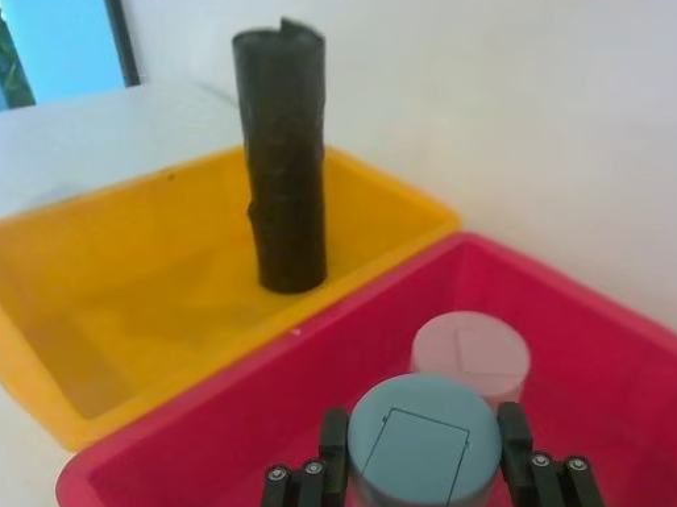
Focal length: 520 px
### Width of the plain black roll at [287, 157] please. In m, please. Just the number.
0.044

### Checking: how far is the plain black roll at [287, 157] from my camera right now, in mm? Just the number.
291

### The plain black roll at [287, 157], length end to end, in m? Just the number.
0.162

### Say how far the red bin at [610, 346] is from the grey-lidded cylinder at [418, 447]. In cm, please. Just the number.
15.6

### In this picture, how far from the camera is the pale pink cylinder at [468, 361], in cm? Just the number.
21.5

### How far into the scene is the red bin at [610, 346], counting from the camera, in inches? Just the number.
10.7

